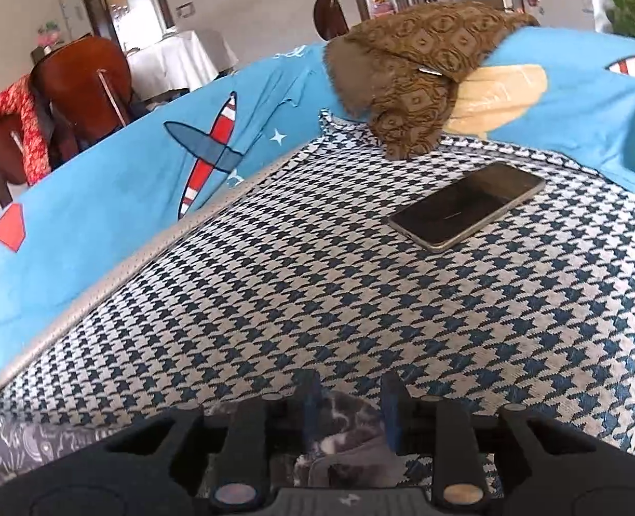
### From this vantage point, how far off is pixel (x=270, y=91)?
~619 millimetres.

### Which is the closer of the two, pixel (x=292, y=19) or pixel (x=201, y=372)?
Pixel (x=201, y=372).

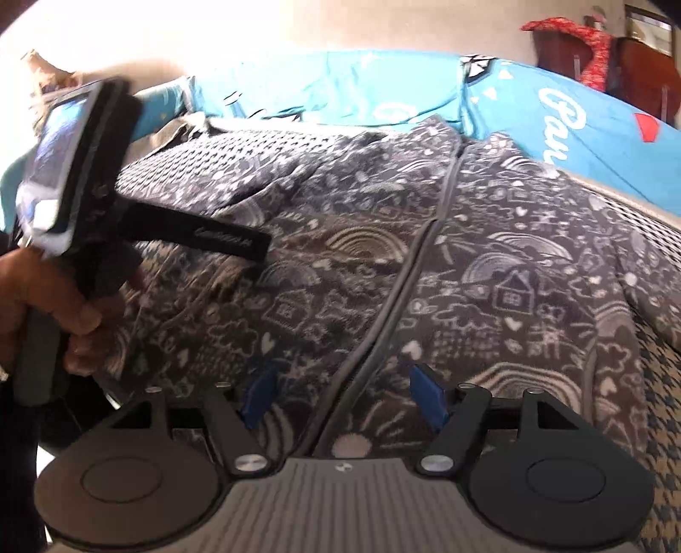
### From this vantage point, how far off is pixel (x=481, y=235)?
~263 millimetres.

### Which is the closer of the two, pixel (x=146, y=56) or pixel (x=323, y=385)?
Pixel (x=323, y=385).

